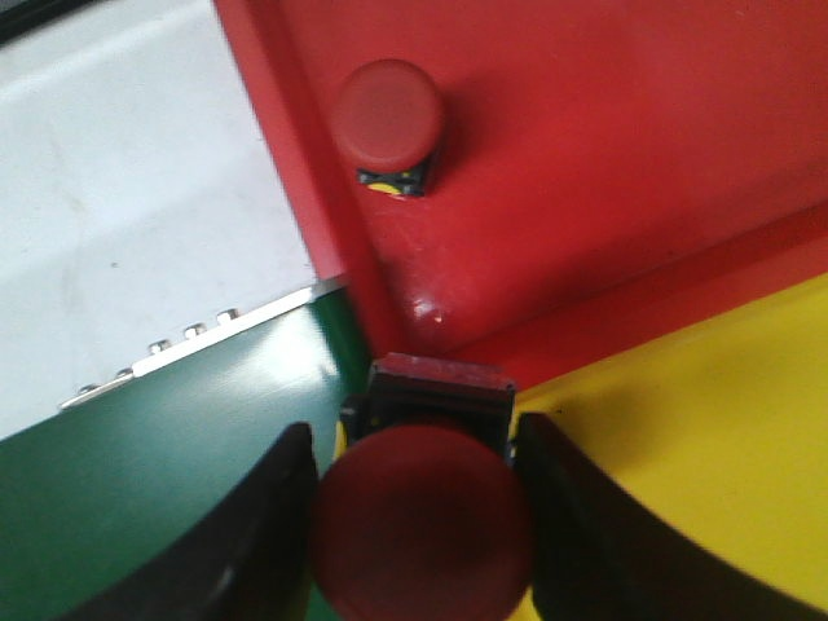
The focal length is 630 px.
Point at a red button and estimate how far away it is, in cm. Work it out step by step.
Pixel: (421, 531)
Edge pixels: (313, 522), (531, 522)
Span in pixels = 531 - 313 = 218 px
True span ≈ 3.2 cm
Depth = focal length × true span / span in pixels = 630 × 3.2 / 218 = 9.2 cm
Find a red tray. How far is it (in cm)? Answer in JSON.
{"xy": [630, 188], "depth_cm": 27.4}
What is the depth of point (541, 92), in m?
0.273
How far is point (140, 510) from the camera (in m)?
0.217
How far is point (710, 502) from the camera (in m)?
0.274
